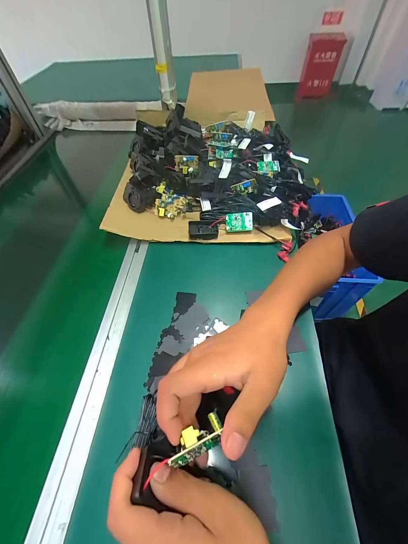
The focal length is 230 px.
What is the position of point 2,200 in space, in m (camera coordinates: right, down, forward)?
(-0.628, -0.223, 0.725)

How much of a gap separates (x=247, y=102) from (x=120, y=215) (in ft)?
1.733

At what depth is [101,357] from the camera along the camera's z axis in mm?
353

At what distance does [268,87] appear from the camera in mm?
2010

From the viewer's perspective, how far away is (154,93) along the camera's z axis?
0.882m

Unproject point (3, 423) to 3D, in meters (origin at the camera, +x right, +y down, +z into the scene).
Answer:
(-0.747, 0.565, 0.868)

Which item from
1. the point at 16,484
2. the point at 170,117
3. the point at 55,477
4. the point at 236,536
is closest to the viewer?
the point at 236,536

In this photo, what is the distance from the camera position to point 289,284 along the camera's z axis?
0.314 meters

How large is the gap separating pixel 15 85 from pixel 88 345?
982 millimetres

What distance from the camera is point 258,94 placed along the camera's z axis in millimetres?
678

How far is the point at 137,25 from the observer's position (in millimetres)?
608

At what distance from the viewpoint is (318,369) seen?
342 millimetres

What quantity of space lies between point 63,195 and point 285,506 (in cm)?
100.5

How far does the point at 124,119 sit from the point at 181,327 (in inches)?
30.94

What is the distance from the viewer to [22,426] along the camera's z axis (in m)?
0.887

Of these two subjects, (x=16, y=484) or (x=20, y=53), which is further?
(x=20, y=53)

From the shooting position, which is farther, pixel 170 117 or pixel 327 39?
pixel 327 39

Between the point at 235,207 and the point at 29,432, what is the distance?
111.9 centimetres

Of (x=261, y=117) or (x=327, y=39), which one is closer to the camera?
(x=261, y=117)

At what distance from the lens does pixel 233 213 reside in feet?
1.523

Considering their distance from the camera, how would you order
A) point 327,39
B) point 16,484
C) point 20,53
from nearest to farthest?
point 16,484 < point 20,53 < point 327,39

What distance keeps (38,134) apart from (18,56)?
61.5 centimetres

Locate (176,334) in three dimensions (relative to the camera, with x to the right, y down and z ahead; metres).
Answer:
(-0.042, 0.096, 0.359)
